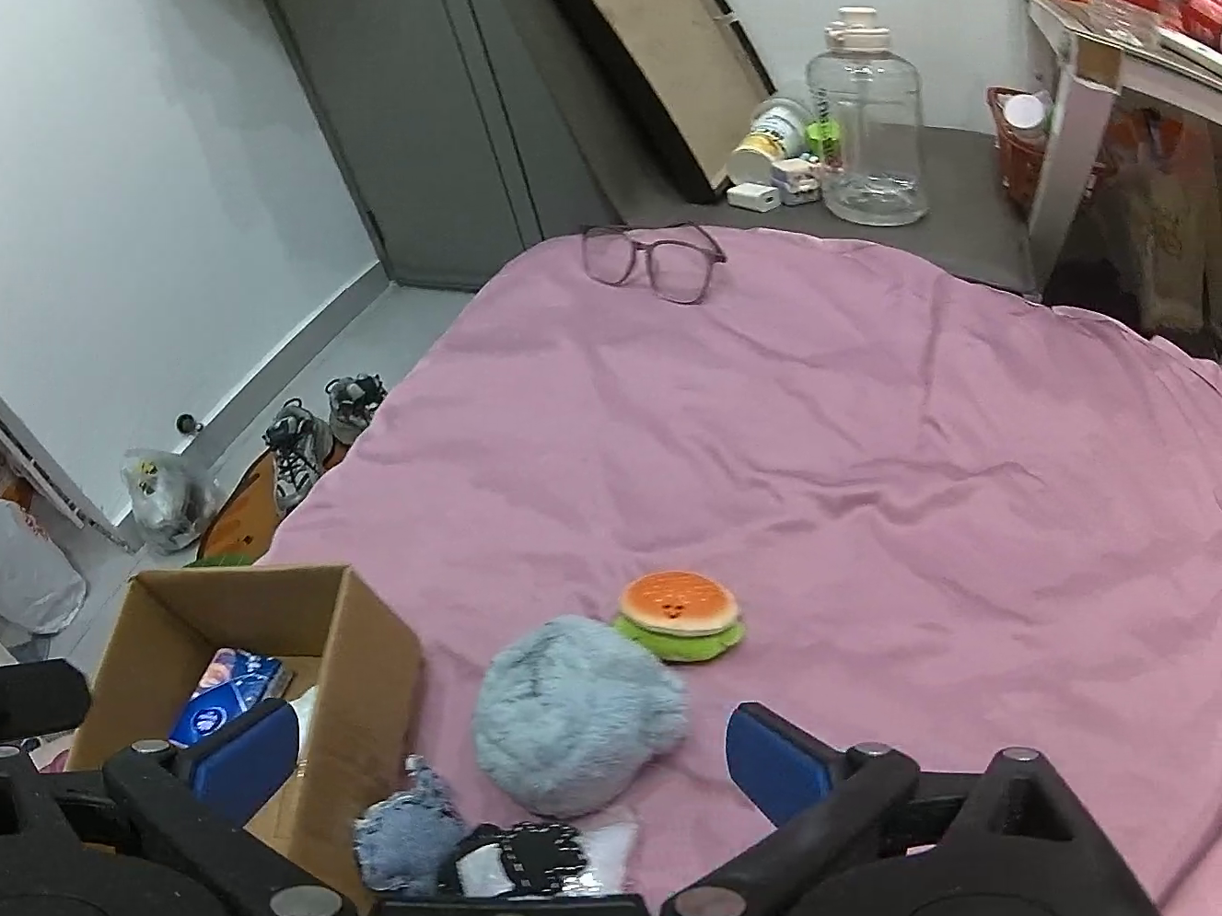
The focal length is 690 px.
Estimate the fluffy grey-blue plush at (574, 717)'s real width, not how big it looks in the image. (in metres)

0.088 metres.

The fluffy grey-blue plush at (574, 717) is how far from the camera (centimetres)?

27.1 centimetres.

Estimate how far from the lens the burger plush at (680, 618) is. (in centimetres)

32.5 centimetres.

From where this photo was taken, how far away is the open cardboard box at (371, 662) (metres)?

0.319 metres.

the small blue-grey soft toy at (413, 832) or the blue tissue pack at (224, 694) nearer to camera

The small blue-grey soft toy.

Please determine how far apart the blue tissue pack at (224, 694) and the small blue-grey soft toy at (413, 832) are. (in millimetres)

153 millimetres.

